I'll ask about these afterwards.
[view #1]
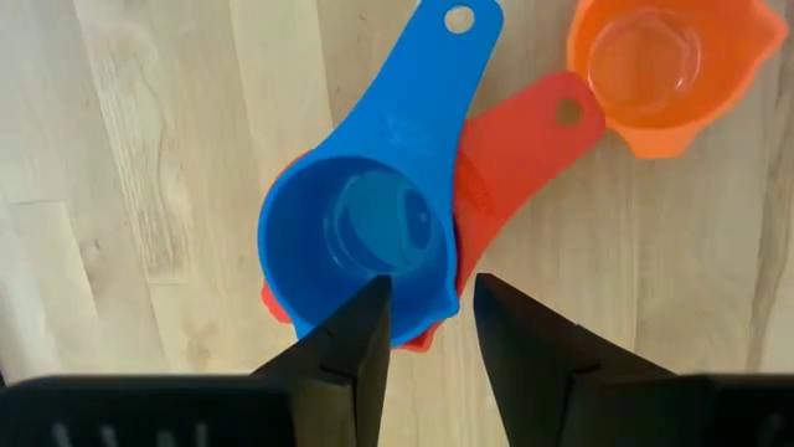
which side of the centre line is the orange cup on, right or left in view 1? right
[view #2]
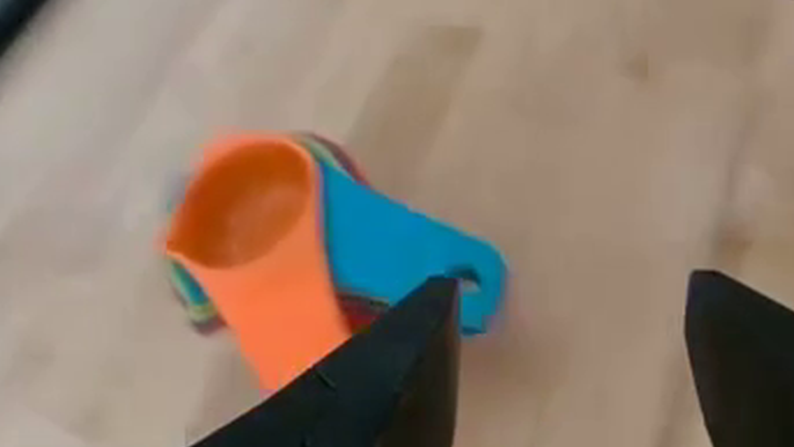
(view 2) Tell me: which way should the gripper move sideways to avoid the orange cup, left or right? right
